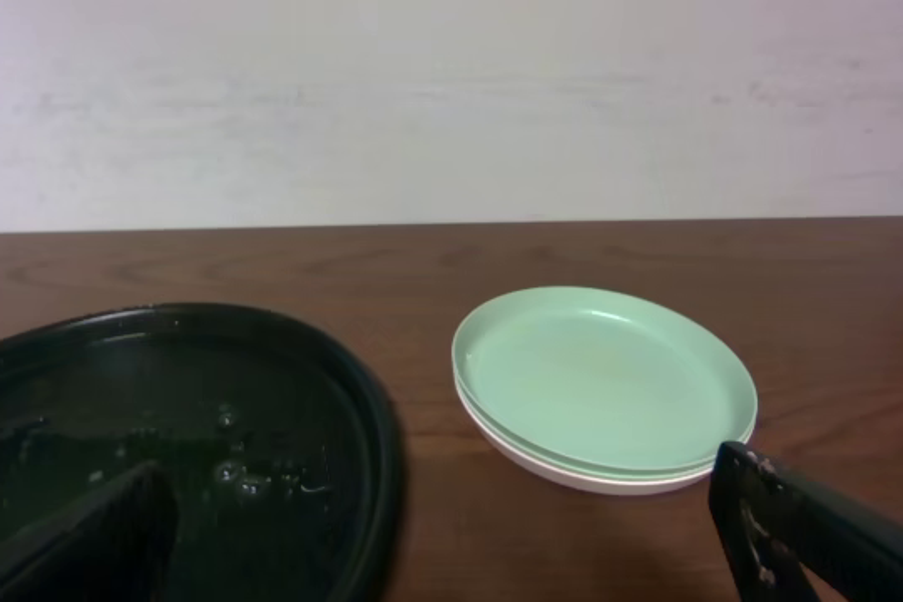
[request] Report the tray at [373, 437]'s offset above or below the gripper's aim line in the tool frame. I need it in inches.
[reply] 5.3 in down
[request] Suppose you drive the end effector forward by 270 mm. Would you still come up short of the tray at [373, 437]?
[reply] no
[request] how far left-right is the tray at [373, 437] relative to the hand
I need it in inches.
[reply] 1.3 in to the left
